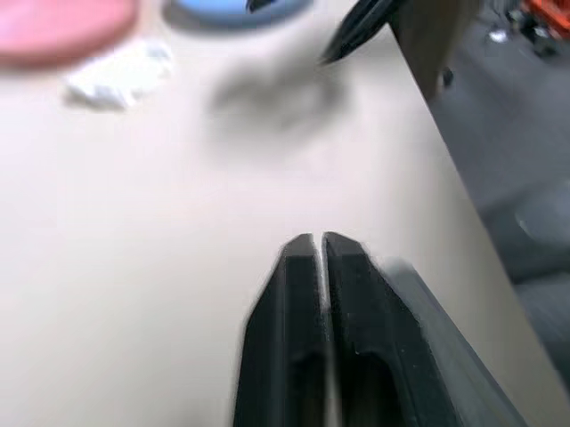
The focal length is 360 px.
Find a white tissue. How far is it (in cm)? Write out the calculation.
Position in the image: (116, 79)
Opposite edges: (76, 97), (171, 56)
Apparent span = sqrt((171 - 76)**2 + (97 - 56)**2) = 103 px
Physical span ~ 9.9 cm
Depth = focal length * physical span / apparent span = 360 * 9.9 / 103 = 34.6 cm
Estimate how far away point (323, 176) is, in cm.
24.1
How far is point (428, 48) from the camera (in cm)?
86.7
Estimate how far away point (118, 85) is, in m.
0.325
